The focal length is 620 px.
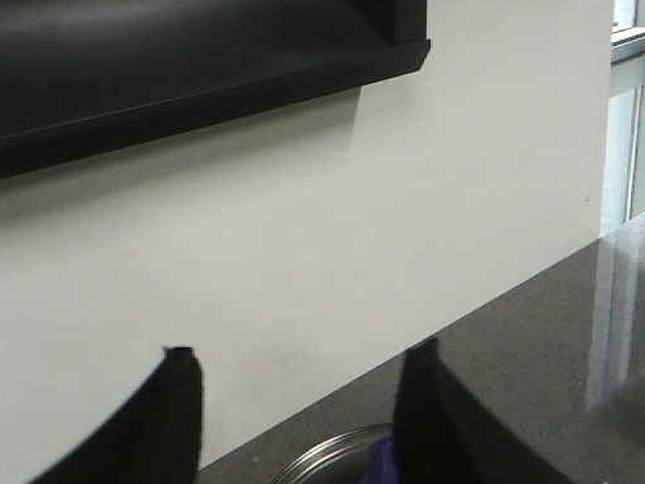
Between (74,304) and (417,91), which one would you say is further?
(417,91)

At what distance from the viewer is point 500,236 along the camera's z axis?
0.71m

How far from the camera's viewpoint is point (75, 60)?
13.47 inches

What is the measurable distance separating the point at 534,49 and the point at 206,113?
0.42 meters

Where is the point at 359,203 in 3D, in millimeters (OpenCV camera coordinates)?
(33, -35, 566)

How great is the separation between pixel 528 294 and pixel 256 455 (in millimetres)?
357

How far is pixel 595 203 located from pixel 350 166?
0.42 metres

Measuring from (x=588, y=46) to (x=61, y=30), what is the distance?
0.58 meters

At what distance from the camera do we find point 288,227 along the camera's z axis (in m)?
0.52

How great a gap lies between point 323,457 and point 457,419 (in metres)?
0.28

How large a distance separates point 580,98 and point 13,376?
25.26 inches

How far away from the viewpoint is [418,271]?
643 millimetres

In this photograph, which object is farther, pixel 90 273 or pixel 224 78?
pixel 90 273

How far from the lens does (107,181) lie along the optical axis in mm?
416

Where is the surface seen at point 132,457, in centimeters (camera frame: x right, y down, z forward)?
(-2.2, 2.5, 7.4)

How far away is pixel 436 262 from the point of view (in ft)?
2.15

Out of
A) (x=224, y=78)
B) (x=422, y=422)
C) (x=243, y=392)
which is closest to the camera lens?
(x=422, y=422)

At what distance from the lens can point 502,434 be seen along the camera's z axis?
0.08m

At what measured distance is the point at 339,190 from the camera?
0.55m

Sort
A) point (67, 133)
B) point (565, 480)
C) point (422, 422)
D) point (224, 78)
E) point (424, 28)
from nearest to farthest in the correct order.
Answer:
point (565, 480) → point (422, 422) → point (67, 133) → point (224, 78) → point (424, 28)

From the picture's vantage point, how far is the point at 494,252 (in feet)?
2.34

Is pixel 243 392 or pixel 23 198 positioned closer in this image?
pixel 23 198

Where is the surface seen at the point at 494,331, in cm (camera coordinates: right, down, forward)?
(17.8, 9.2, 66.0)
